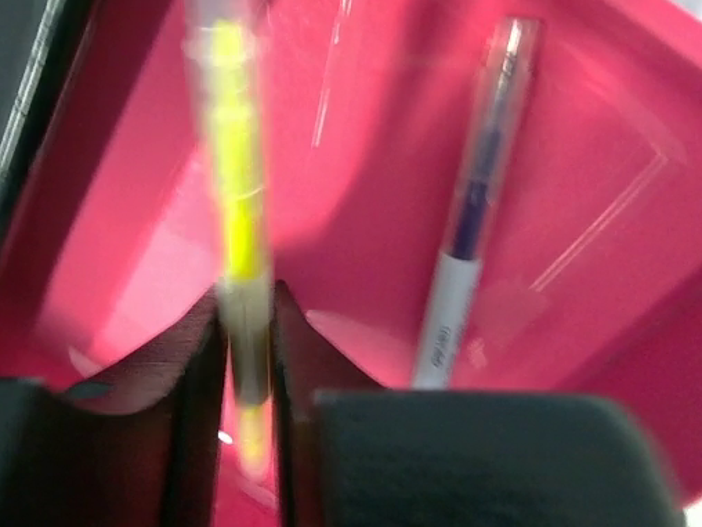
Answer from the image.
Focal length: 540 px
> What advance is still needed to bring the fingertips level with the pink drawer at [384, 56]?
It's 2.6 cm.
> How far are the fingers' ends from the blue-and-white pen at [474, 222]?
The gap is 6.1 cm.
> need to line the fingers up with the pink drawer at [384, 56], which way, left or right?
Hmm, right.
